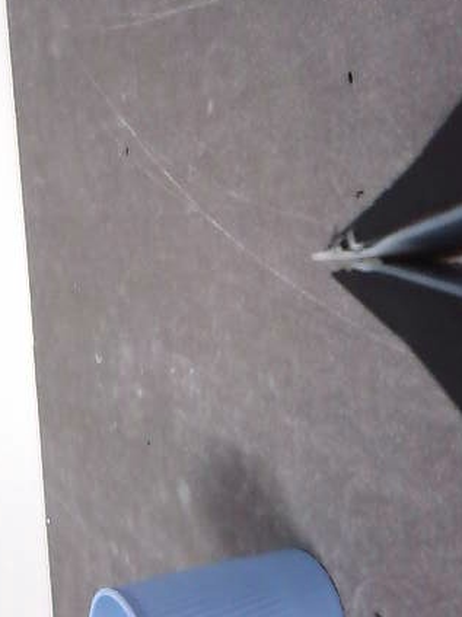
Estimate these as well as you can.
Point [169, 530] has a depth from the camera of 19 inches.
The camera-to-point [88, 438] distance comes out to 24 inches.
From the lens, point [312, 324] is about 13 inches away.
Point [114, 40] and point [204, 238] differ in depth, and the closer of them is point [204, 238].
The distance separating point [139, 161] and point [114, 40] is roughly 4 inches.
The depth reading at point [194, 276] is 17 inches.
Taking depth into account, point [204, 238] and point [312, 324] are 4 inches apart.
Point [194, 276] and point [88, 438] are 10 inches apart.
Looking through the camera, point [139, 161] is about 18 inches away.
